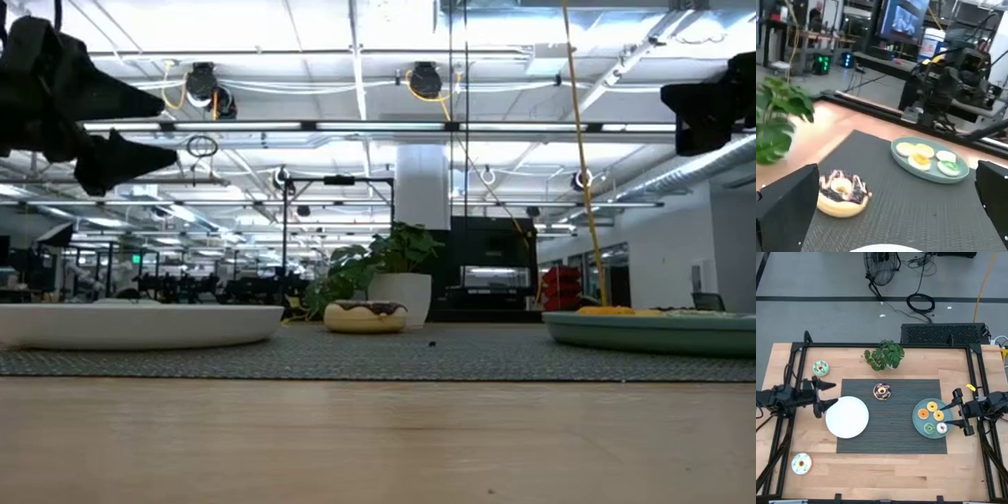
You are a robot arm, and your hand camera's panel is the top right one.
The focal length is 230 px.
Prompt: The chocolate donut at column 843, row 192: lateral and vertical shift needed to align the TCP in millimetres? Format: JSON Use signs: + is right and up.
Response: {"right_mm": -56, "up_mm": -141}

Prompt: distance from camera to the chocolate donut at column 843, row 192 in millimetres? Format: JSON
Response: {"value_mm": 323}

